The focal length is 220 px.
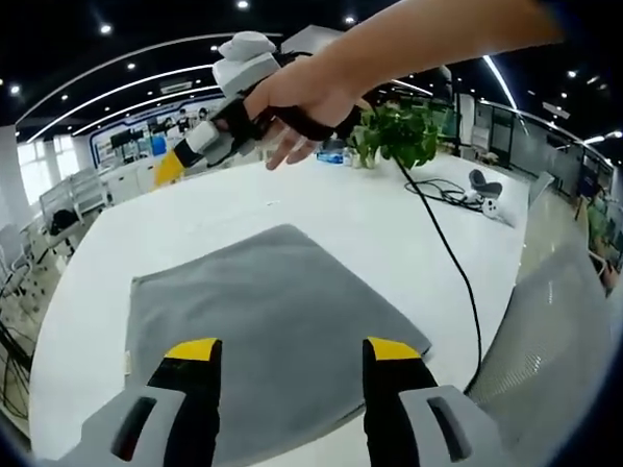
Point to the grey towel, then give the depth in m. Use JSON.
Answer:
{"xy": [271, 332], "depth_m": 0.248}

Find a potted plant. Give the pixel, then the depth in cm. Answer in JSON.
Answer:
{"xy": [397, 134], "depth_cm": 70.3}

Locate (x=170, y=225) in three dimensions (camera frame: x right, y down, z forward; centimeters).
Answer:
(-37.0, -2.3, 49.6)

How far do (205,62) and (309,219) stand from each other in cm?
520.4

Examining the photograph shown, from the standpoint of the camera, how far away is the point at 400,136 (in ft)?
2.294

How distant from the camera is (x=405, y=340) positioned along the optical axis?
224 millimetres

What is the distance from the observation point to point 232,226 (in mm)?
482

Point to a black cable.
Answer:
[452, 256]

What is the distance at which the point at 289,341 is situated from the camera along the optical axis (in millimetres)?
237

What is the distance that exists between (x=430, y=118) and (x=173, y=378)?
0.959 metres

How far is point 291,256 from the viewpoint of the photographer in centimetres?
37.9

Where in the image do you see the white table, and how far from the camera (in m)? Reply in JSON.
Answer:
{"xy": [319, 201], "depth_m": 0.605}

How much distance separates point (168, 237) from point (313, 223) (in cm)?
34.6

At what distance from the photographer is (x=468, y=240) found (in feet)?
1.409

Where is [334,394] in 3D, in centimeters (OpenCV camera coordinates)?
(2.5, 16.1, 17.8)

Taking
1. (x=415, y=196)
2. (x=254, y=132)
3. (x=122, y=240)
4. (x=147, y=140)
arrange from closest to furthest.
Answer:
(x=254, y=132) → (x=122, y=240) → (x=415, y=196) → (x=147, y=140)

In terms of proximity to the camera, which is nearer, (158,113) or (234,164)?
(234,164)

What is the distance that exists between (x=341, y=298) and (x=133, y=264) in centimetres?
41.8

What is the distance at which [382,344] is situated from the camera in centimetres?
9.6

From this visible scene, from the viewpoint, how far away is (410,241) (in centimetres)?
42.9

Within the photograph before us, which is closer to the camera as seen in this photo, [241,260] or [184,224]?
[241,260]
